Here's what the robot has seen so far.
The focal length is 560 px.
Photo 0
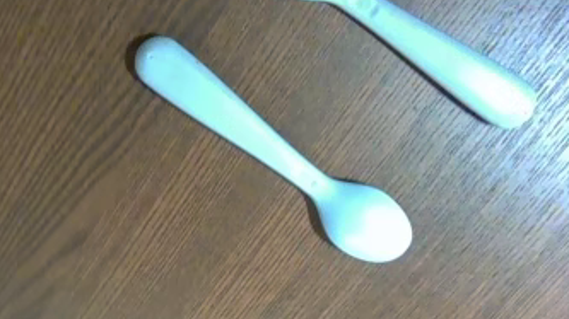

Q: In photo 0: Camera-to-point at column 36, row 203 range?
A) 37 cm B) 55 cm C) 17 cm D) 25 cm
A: D
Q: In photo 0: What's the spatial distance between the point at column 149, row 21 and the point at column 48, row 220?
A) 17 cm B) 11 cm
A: B
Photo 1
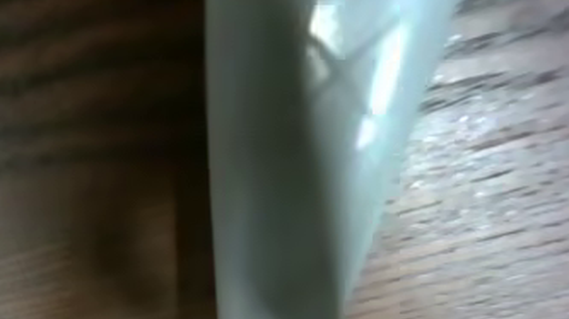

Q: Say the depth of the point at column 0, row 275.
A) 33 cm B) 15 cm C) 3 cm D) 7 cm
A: D
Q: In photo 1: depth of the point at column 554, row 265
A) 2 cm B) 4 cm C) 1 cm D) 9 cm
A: D
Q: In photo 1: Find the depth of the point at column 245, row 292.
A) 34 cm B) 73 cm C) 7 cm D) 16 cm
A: C
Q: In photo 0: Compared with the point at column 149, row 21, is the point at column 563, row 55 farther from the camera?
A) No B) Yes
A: B
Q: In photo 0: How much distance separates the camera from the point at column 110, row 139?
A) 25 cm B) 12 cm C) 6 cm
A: A
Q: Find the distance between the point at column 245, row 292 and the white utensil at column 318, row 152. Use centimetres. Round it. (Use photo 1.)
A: 2 cm
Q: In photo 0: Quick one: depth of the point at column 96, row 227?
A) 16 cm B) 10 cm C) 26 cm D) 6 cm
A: C
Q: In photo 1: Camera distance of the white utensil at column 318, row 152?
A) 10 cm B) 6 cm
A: B
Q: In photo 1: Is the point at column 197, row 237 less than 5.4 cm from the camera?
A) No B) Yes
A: A
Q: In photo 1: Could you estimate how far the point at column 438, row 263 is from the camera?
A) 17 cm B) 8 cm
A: B
